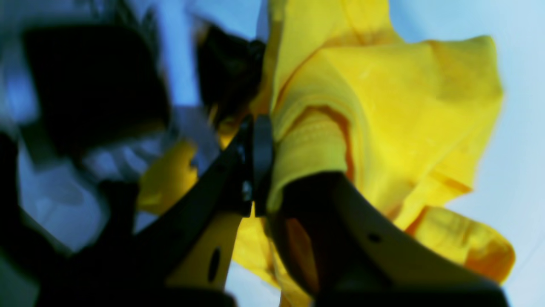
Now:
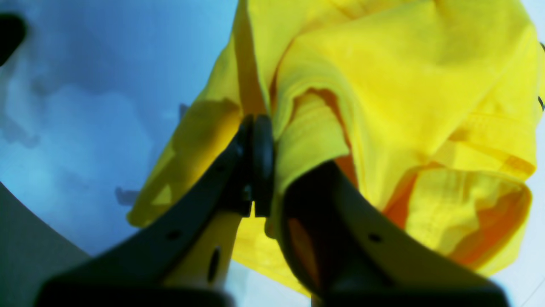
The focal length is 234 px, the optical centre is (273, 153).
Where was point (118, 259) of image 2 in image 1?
on the gripper
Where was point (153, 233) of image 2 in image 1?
on the gripper
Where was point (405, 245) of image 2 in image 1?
on the gripper
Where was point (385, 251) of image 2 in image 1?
on the gripper
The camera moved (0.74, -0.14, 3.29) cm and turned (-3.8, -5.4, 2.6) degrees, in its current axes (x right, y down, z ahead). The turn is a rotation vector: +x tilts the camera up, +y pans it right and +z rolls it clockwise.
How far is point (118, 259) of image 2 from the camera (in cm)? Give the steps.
In image 1: it moves with the camera, so can't triangulate
Depth ≈ 5.0 cm
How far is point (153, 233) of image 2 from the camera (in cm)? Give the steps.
In image 1: it moves with the camera, so can't triangulate
Depth ≈ 5.9 cm
